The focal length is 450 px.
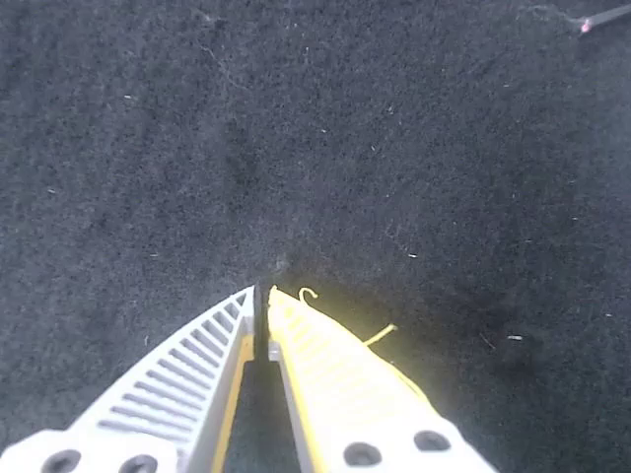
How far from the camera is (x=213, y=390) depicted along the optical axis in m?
0.09

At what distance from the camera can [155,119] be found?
5.66 inches

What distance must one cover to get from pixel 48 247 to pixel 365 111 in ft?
0.35

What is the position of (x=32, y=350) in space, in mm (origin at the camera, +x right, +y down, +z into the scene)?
(-83, 37, 137)

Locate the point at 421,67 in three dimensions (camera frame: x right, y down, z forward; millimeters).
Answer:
(38, -52, 146)

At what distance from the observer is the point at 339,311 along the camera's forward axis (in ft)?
0.46

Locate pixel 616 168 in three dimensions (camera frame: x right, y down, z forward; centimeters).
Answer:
(10.1, -2.0, 14.5)

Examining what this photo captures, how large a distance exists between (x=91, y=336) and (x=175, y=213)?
0.04 metres

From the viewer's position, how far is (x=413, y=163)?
144 mm

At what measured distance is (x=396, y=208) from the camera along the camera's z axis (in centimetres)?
14.3

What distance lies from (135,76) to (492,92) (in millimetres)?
115

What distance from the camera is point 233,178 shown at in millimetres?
142

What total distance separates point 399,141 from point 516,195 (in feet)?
0.13

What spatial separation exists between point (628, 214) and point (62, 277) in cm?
18.0

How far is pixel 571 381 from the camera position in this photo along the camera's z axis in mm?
139

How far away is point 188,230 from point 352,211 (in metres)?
0.05

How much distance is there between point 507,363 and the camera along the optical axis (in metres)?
0.14

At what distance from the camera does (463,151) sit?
0.475ft
